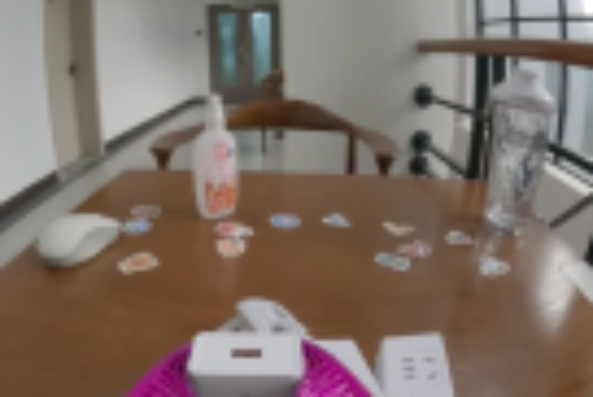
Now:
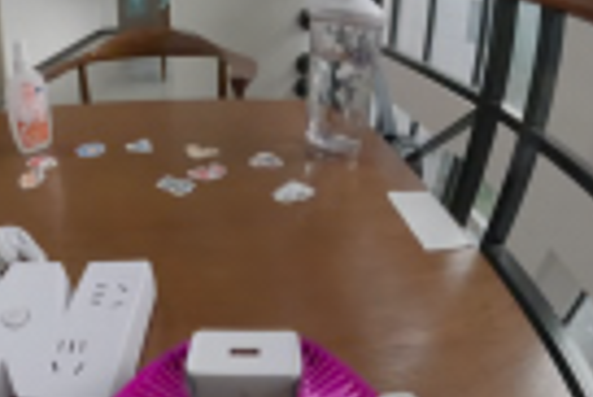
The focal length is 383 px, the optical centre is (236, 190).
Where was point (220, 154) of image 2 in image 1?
[417, 232]
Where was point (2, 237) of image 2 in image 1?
[252, 308]
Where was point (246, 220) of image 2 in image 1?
[470, 294]
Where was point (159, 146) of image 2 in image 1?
[355, 221]
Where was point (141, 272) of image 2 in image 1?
[438, 345]
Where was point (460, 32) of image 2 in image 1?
hidden
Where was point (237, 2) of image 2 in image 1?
[356, 76]
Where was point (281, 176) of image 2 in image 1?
[478, 253]
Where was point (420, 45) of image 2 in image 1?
hidden
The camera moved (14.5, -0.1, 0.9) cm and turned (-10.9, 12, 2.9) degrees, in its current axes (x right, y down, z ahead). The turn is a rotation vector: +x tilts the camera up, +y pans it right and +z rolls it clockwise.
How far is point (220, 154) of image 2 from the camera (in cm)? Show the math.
Same point in image 1: (417, 232)
Lens distortion: too large to triangulate
Estimated depth ≈ 45.9 cm
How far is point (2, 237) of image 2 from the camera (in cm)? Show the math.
Same point in image 1: (252, 308)
Lens distortion: too large to triangulate
Estimated depth ≈ 25.7 cm
